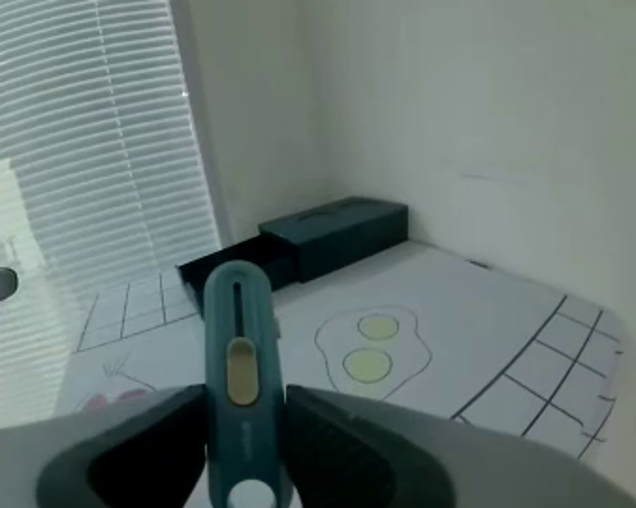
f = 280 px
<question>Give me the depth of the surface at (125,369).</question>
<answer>About 0.268 m from the camera.</answer>
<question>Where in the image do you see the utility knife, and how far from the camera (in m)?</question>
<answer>(236,337), 0.103 m</answer>
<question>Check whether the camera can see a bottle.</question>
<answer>no</answer>
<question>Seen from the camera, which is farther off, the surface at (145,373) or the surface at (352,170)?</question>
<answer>The surface at (352,170), I'd say.</answer>
